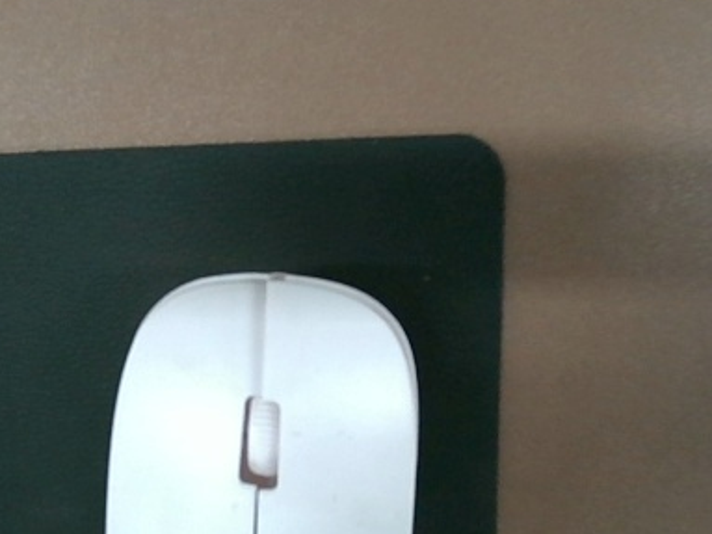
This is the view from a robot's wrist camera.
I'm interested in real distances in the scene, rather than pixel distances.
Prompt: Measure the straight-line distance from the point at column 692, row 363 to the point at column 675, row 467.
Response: 2.7 cm

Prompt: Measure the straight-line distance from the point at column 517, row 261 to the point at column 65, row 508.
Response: 13.0 cm

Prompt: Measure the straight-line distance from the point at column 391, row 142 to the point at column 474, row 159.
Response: 2.0 cm

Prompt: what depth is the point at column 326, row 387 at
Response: 12.7 cm

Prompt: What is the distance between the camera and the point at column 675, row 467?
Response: 18.2 cm

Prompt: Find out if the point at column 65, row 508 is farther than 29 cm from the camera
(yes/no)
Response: no

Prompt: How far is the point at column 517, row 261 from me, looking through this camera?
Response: 17.5 cm

